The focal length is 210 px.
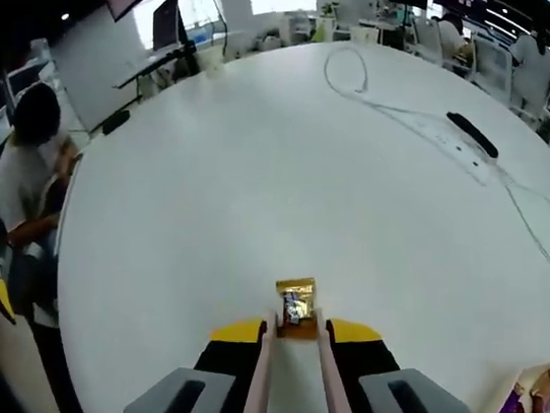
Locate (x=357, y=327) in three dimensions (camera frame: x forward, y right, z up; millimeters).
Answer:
(85, 39, -58)

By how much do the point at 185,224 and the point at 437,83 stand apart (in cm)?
63.5

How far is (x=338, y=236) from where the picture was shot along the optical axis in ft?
0.549

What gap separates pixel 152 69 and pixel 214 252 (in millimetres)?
742

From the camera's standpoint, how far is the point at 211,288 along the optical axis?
0.157 meters

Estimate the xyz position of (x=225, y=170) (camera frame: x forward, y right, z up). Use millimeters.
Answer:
(237, -56, 40)

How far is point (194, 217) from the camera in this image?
0.203 m

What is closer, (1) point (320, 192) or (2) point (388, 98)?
(1) point (320, 192)

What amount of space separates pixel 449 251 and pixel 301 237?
0.133 meters

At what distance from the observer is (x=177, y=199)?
8.79 inches

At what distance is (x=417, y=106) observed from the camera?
289 mm

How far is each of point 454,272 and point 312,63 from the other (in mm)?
547

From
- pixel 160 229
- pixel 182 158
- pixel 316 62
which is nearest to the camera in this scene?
pixel 160 229

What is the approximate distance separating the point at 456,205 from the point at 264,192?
20.1cm

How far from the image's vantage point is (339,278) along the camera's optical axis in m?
0.147

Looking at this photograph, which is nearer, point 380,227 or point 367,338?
point 367,338

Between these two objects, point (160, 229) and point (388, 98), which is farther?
point (388, 98)

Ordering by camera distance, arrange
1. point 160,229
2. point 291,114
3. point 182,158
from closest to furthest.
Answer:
1. point 160,229
2. point 182,158
3. point 291,114

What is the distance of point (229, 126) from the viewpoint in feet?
0.977

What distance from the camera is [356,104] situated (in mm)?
297

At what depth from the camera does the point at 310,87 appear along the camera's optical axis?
35.2 centimetres

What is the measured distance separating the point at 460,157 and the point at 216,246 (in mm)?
314

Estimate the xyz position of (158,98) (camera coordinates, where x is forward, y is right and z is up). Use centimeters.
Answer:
(49.2, -33.5, 30.8)
